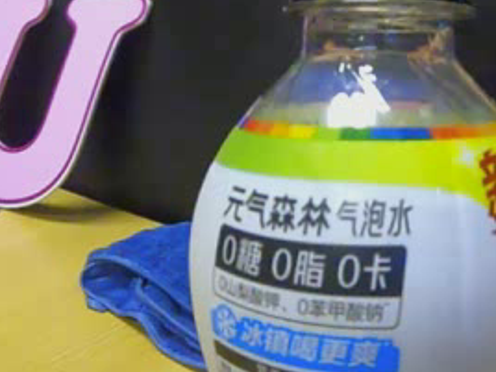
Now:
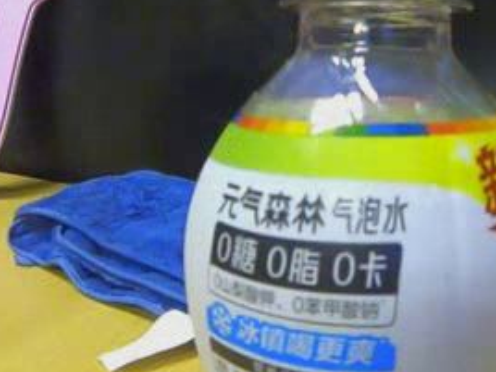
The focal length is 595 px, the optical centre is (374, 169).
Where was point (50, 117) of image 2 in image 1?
[126, 146]
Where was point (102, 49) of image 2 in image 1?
[188, 88]
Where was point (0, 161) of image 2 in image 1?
[69, 183]
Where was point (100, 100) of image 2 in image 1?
[178, 138]
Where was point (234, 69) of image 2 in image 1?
hidden
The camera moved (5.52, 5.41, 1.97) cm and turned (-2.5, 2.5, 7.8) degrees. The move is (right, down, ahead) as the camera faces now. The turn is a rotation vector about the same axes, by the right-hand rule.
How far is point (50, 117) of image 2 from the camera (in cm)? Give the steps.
In image 1: (126, 146)
Lens distortion: too large to triangulate
Depth by eye ≈ 66.9 cm
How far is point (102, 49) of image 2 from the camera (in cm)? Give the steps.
In image 1: (188, 88)
Lens distortion: too large to triangulate
Depth by eye ≈ 62.3 cm
